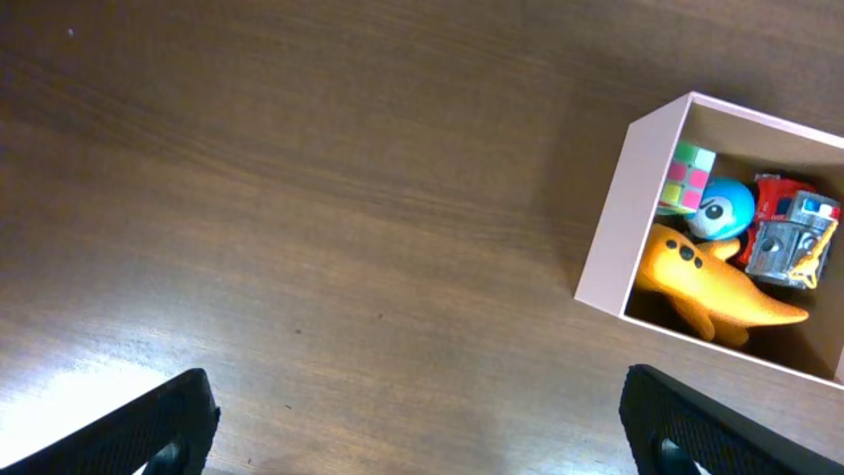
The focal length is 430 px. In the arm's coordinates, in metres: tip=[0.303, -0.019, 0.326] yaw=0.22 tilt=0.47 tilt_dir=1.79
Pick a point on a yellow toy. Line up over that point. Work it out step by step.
Yellow toy: at (719, 302)
Going straight down, the gripper lands at: (422, 278)
Gap right in the picture ≈ 0.256 m
Gap up in the picture ≈ -0.014 m
Picture right, in the arm's axes = (cos(yaw), sin(yaw)) = (cos(0.22), sin(0.22)) = (0.976, 0.218)
Picture up, in the arm's axes = (-sin(yaw), cos(yaw)) = (-0.218, 0.976)
Move = gap right * picture right + gap up * picture up = 0.256 * (0.976, 0.218) + (-0.014) * (-0.218, 0.976) = (0.253, 0.042) m
Target = tip + move = (0.303, -0.019) + (0.253, 0.042) = (0.556, 0.023) m
Length of the move = sqrt(0.253^2 + 0.042^2) = 0.256 m
Already lined up (within 0.02 m)? 0.256 >= 0.02, so no
